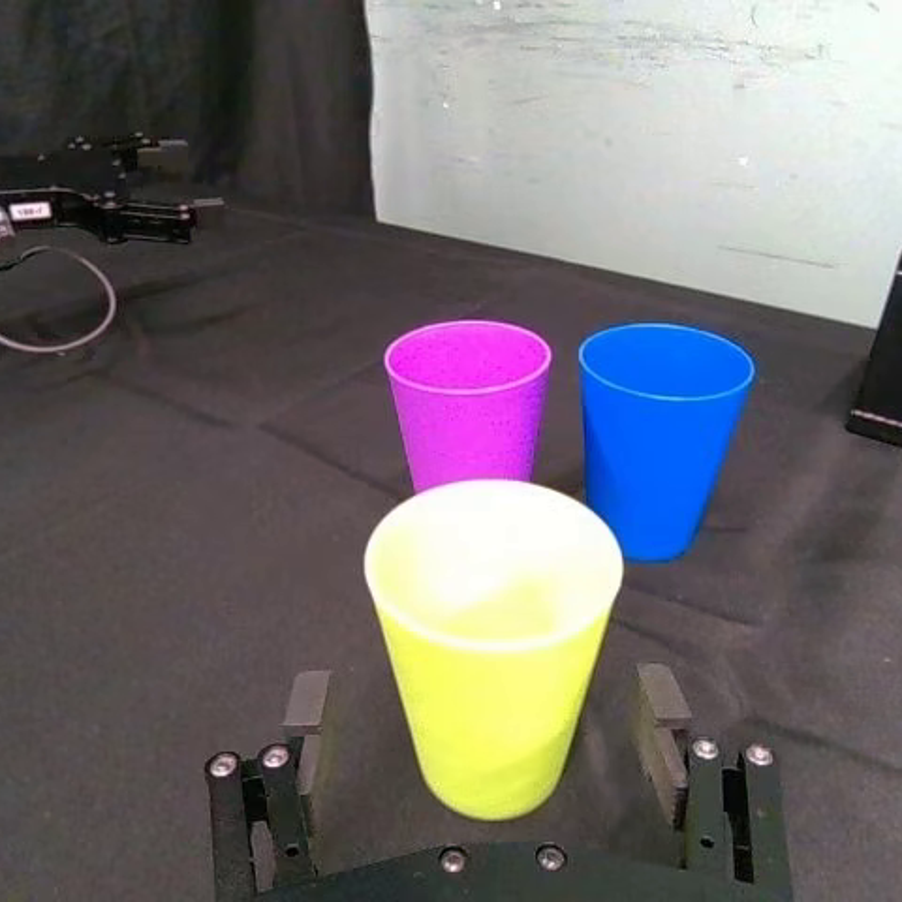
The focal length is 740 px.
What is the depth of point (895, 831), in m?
0.20
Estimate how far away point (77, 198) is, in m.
0.44
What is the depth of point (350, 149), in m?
0.93
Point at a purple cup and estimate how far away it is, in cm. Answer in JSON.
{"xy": [470, 399], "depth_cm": 25.9}
